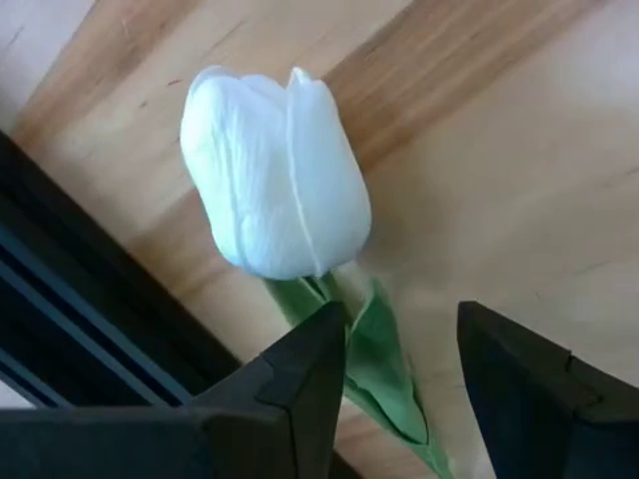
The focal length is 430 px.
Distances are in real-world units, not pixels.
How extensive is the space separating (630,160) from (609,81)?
17 millimetres

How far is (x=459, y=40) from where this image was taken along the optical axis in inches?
3.12

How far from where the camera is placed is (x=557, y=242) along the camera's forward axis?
3.66 inches

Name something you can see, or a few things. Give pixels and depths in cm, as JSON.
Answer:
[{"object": "black frame rail", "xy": [27, 288], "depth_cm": 12.7}, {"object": "white cloth tulip", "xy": [282, 176], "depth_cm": 8.2}]

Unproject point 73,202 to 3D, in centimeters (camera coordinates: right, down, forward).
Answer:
(-7.0, -1.0, 13.0)

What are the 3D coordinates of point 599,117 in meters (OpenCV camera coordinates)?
(0.054, -0.024, 0.078)

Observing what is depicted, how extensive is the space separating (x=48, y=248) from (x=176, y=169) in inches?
1.70

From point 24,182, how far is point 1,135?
0.55 inches

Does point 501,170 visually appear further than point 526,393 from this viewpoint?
Yes

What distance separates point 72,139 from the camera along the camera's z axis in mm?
119

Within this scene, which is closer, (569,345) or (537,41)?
(537,41)

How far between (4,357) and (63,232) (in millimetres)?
57

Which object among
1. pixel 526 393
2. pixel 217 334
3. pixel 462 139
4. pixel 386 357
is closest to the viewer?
pixel 526 393

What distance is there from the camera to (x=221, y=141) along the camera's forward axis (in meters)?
0.081

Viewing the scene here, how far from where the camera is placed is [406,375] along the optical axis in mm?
124

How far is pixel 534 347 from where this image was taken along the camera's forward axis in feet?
0.244

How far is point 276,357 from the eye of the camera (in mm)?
75

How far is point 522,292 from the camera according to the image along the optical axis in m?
0.102
